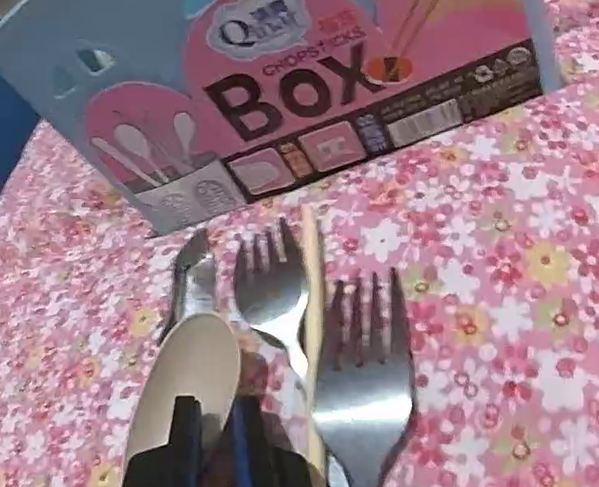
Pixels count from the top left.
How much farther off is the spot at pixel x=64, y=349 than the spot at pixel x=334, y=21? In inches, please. 2.2 in
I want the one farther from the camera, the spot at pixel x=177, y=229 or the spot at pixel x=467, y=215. The spot at pixel x=177, y=229
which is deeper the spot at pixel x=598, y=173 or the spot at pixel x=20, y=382 The spot at pixel x=20, y=382
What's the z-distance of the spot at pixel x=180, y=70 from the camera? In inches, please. 5.7 in
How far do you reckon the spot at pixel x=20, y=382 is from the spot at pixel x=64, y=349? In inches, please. 1.2 in
